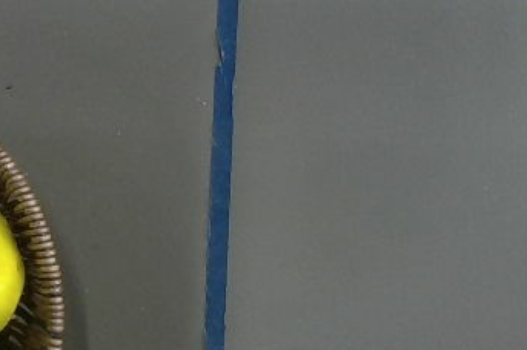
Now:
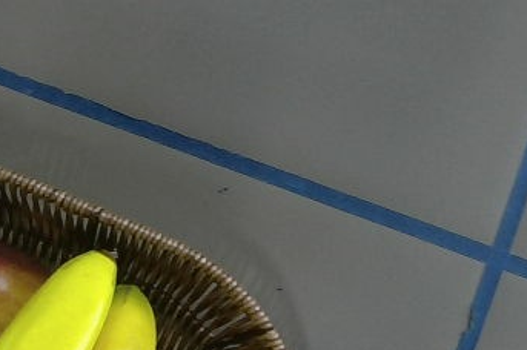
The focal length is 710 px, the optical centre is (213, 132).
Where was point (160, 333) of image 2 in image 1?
out of view
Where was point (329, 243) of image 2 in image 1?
[45, 18]
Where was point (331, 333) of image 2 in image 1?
[77, 115]
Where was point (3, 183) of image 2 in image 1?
out of view
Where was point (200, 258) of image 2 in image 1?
out of view
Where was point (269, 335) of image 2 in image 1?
out of view
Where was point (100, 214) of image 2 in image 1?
out of view
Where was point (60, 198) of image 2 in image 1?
out of view
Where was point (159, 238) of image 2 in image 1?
out of view
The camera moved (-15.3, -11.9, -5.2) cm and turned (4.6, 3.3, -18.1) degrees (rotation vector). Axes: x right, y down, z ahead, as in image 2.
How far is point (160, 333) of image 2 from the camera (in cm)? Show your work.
In image 1: out of view, so can't triangulate
Depth ~ 40.1 cm
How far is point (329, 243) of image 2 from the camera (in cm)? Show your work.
In image 1: (45, 18)
Lens distortion: small
Without the rotation = (45, 18) rotated by (-4.6, -3.3, 18.1) degrees = (39, 21)
Shift in x = 39 - 329 = -290 px
Pixels from centre = 39 - 213 = -174 px
Depth = (focal length * move right - pixels from centre * move ahead) / shift = (710 * (-15.3) - (-174) * (-5.2)) / (-290) = (-10863 - 904.8) / (-290) = -11767.8 / (-290) = 40.6 cm
